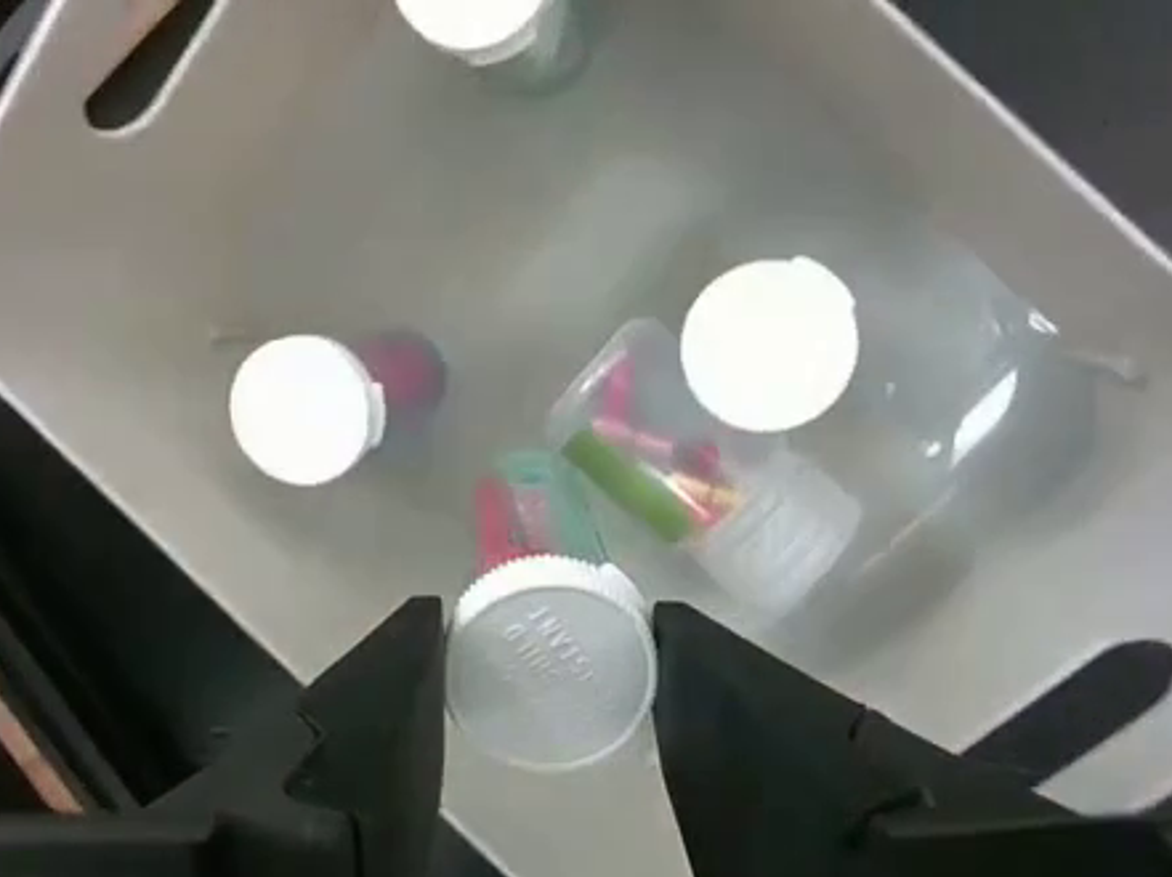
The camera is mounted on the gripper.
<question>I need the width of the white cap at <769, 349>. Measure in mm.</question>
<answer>27 mm</answer>
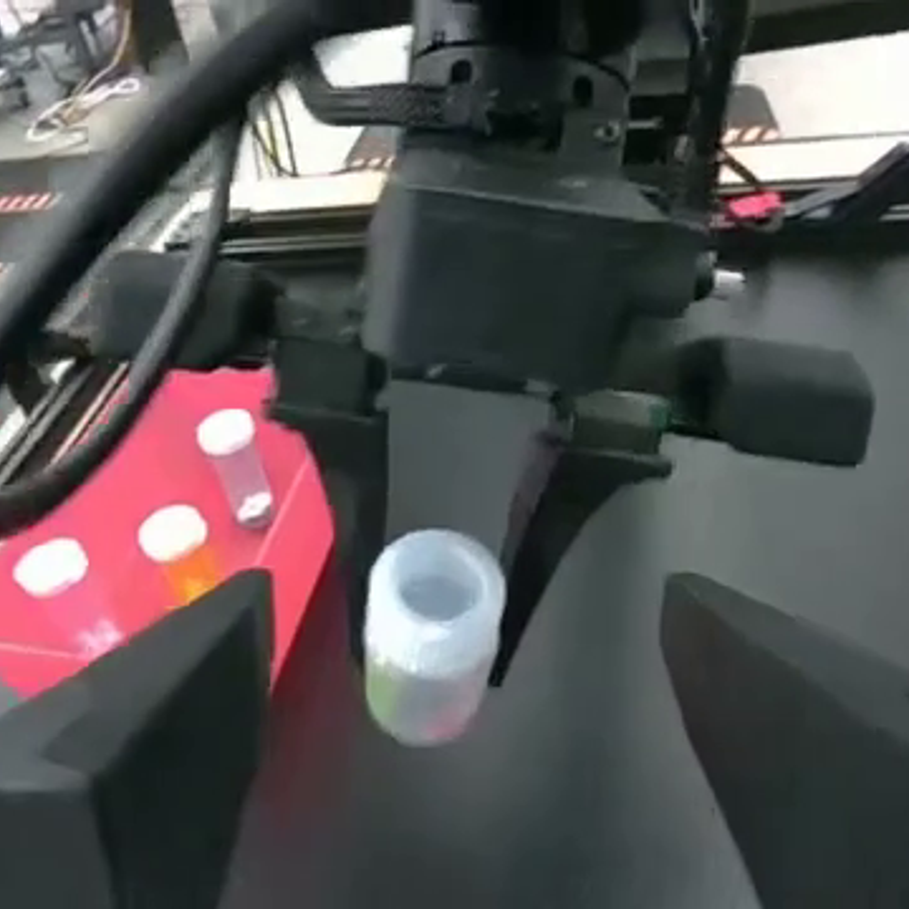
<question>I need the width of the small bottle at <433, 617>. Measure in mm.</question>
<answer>32 mm</answer>
